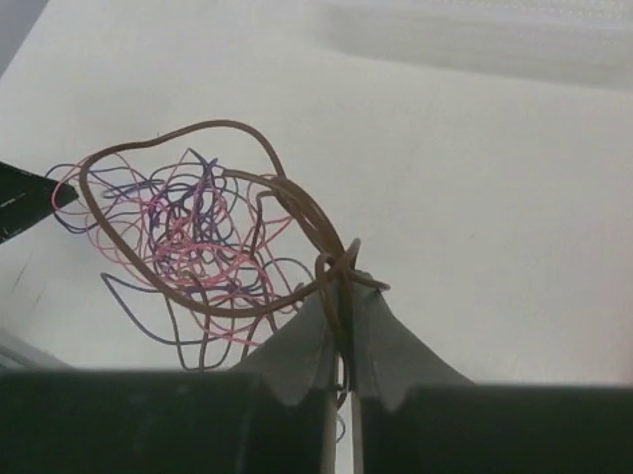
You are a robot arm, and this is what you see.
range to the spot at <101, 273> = 587 millimeters
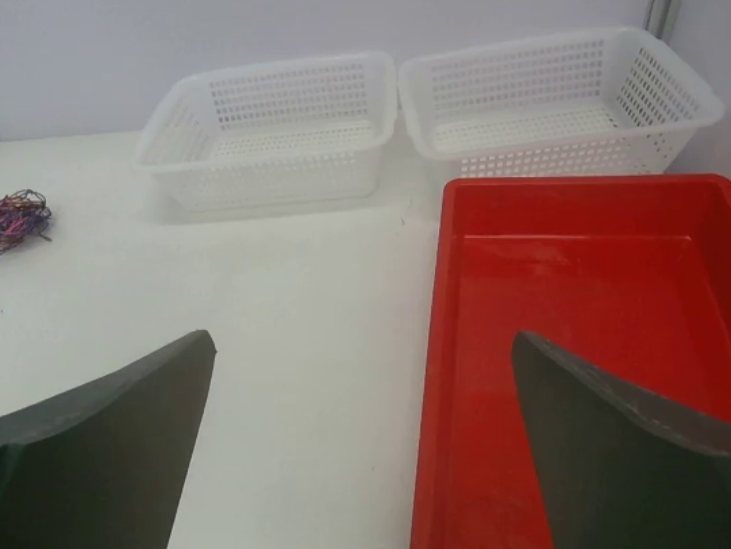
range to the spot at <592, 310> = 548 millimeters
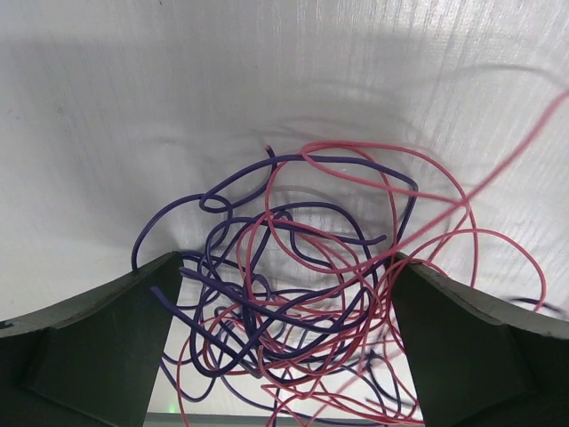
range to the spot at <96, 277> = 164 millimeters
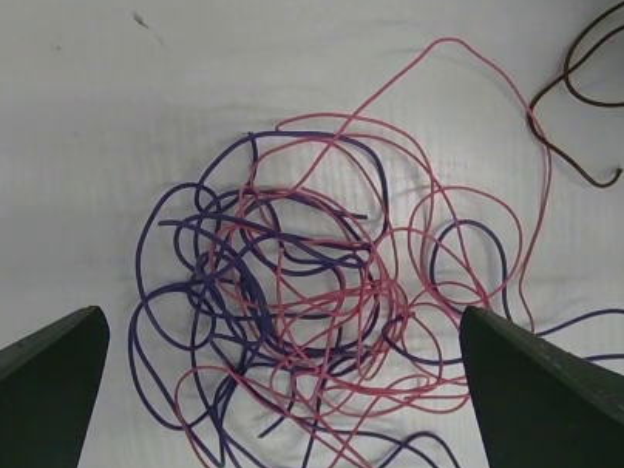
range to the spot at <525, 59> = 263 millimeters
